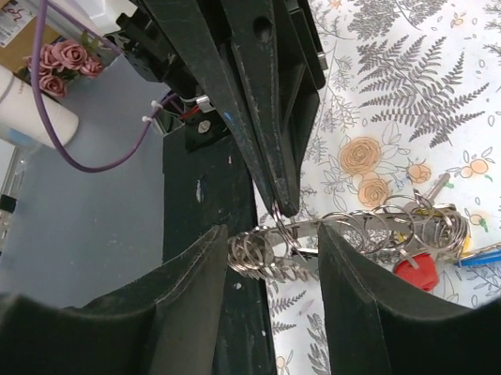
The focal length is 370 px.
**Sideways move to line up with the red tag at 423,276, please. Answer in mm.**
85 mm right.

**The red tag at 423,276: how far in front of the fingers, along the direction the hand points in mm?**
13 mm forward.

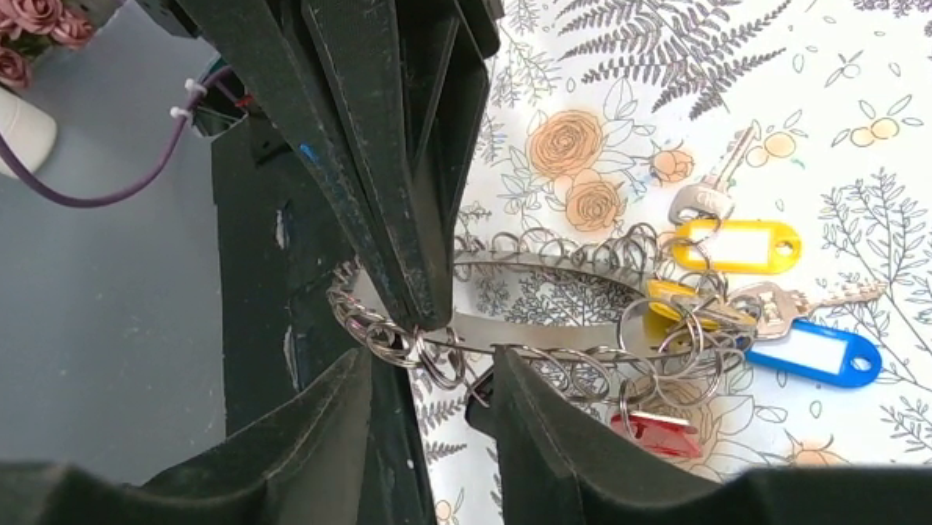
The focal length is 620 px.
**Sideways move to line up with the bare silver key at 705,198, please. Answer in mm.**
119 mm right.

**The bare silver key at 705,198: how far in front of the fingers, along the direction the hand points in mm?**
120 mm forward.

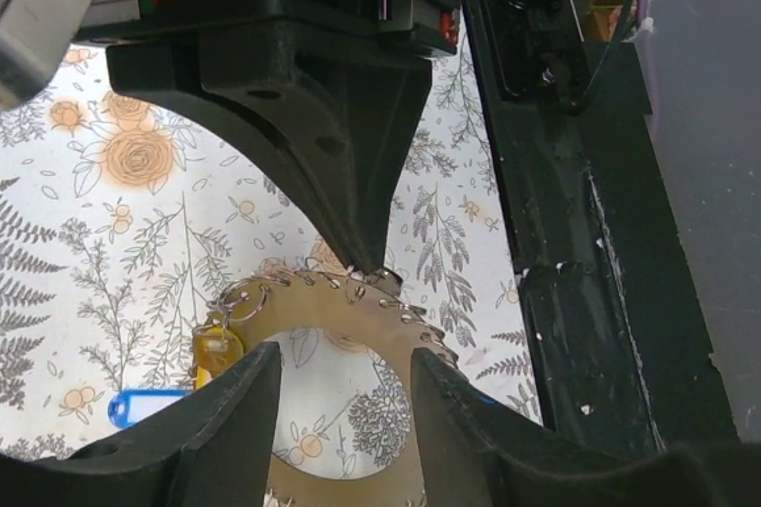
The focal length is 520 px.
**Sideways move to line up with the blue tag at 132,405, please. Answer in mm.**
120 mm left.

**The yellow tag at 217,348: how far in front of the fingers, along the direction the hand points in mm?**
50 mm forward.

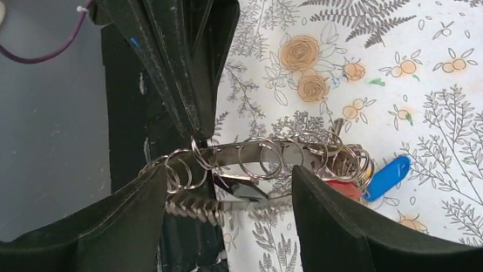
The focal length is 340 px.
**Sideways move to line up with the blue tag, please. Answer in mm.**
123 mm right.

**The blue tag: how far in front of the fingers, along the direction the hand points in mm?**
60 mm forward.

